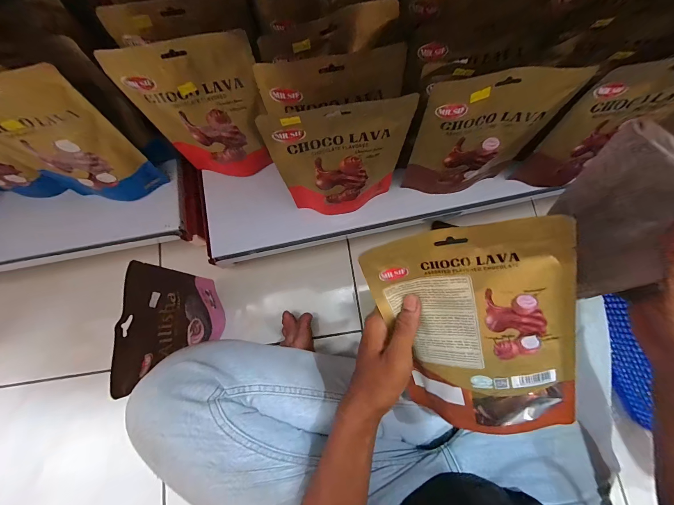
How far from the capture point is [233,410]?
310mm

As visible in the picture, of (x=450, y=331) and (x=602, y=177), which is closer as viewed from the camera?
(x=602, y=177)

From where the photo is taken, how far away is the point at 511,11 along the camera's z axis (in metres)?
0.346

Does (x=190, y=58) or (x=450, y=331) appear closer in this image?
(x=450, y=331)

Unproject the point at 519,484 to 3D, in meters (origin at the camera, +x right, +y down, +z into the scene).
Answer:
(0.231, 0.294, 0.363)

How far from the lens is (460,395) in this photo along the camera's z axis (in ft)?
0.981

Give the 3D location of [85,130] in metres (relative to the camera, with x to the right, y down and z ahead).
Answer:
(-0.347, -0.169, 0.395)

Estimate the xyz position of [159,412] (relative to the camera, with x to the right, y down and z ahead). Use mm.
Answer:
(-182, 165, 294)

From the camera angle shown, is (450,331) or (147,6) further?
(147,6)

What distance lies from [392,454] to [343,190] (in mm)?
374

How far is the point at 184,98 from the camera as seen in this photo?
0.380 metres

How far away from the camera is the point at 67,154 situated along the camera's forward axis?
0.419m

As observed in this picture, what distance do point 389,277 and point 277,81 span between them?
261mm

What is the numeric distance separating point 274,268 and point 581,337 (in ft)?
1.740

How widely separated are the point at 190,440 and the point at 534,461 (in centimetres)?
41.5

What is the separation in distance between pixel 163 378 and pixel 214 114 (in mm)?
348

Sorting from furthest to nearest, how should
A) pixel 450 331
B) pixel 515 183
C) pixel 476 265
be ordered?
pixel 515 183 > pixel 450 331 > pixel 476 265

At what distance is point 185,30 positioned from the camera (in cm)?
35.8

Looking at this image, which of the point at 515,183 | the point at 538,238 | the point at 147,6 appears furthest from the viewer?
the point at 515,183

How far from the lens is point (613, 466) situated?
37.1 centimetres

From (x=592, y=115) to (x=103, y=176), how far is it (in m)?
0.710

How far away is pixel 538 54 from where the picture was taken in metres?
0.346

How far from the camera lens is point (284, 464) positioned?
319 millimetres
